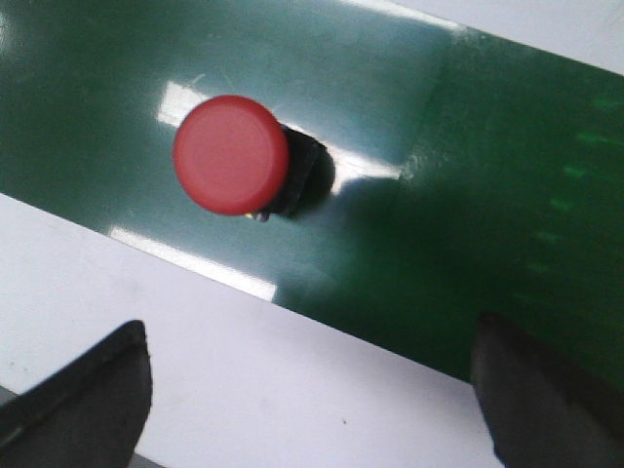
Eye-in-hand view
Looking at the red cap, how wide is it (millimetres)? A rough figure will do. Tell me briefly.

About 36 mm, judging by the image.

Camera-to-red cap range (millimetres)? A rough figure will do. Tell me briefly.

Around 148 mm.

